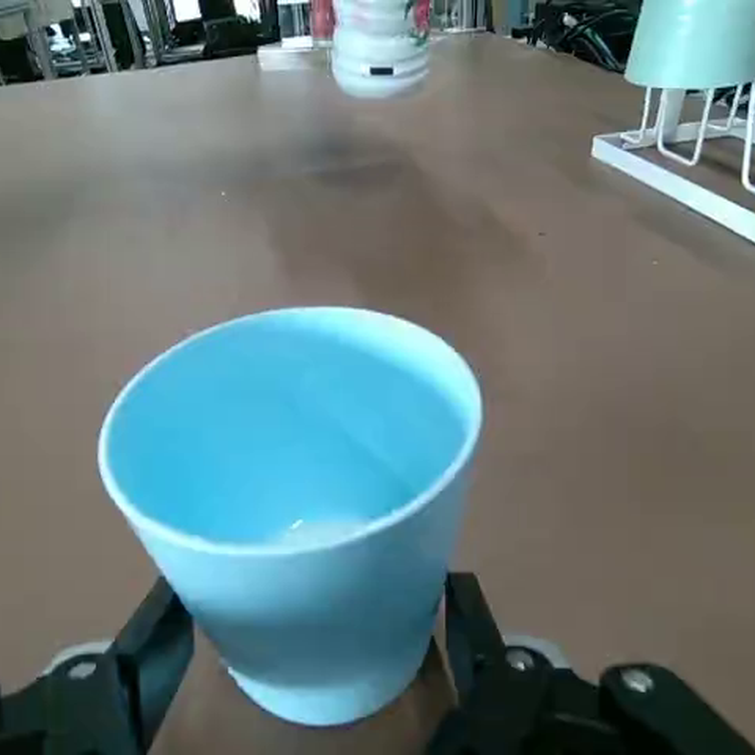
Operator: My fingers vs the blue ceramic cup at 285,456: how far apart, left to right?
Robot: 1.0 centimetres left.
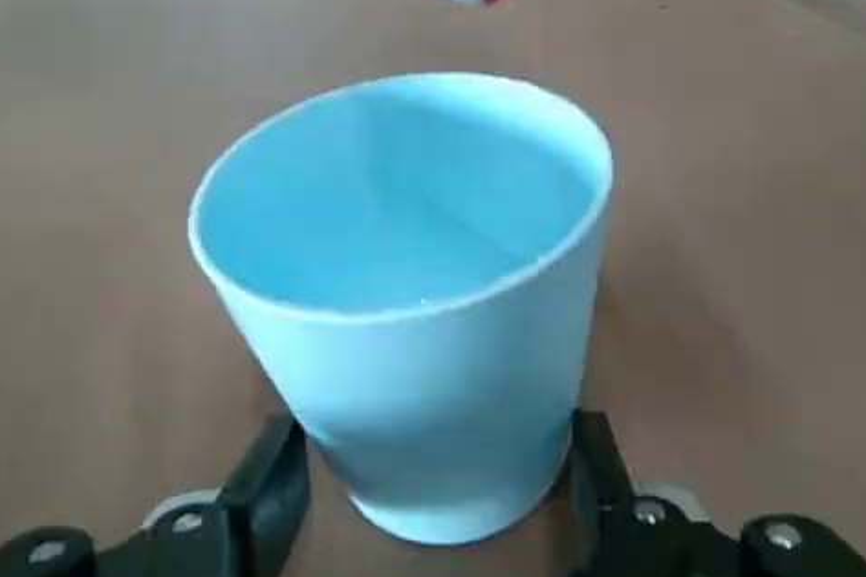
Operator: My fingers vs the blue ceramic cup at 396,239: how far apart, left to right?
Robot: 1.2 centimetres left.
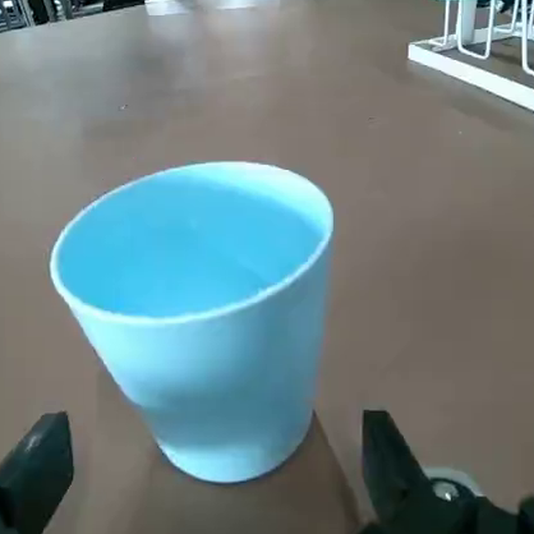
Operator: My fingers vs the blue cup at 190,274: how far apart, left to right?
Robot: 1.2 centimetres left.
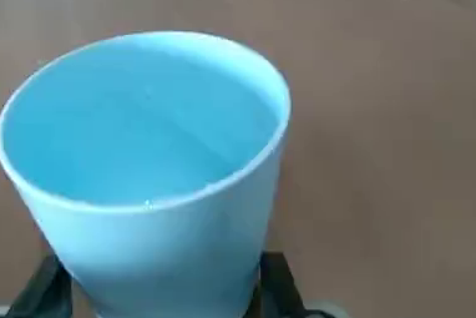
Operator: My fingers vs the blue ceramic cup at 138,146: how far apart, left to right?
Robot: 1.1 centimetres left.
